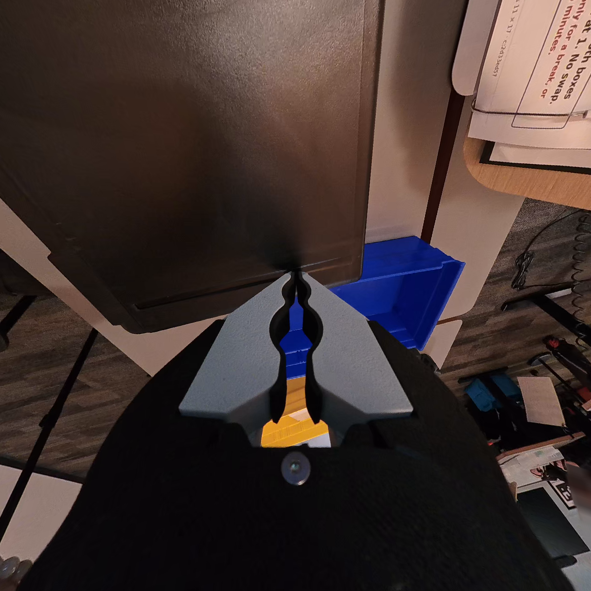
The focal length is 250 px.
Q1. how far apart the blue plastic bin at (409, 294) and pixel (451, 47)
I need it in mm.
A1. 338 millimeters

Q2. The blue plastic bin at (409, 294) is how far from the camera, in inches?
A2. 18.5 inches

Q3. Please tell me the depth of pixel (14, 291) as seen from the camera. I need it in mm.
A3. 422 millimeters

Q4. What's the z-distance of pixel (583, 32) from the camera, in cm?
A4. 16.0 centimeters

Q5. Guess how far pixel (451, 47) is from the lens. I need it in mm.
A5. 265 millimeters

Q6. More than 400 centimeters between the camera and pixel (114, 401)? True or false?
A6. false

